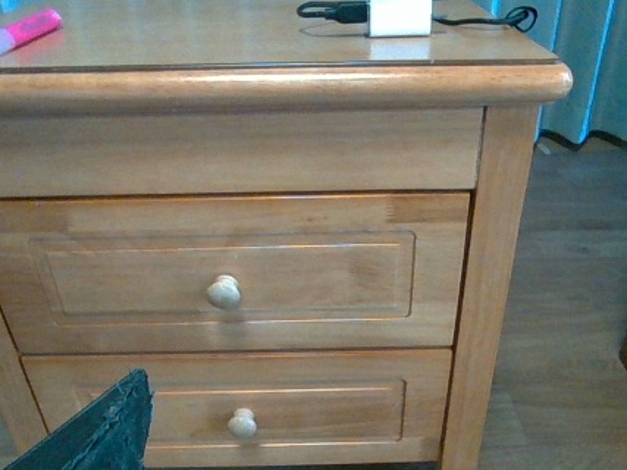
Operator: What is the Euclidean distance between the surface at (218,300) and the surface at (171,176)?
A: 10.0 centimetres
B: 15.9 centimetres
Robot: A: 10.0 centimetres
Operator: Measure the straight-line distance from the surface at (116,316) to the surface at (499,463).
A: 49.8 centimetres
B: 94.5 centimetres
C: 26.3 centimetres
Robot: A: 49.8 centimetres
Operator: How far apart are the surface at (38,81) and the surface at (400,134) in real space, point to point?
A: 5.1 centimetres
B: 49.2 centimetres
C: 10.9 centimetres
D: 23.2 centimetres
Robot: D: 23.2 centimetres
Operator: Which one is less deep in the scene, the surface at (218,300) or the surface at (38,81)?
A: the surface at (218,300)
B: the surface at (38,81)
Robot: B: the surface at (38,81)
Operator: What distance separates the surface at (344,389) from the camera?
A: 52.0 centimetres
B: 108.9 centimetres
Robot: A: 52.0 centimetres
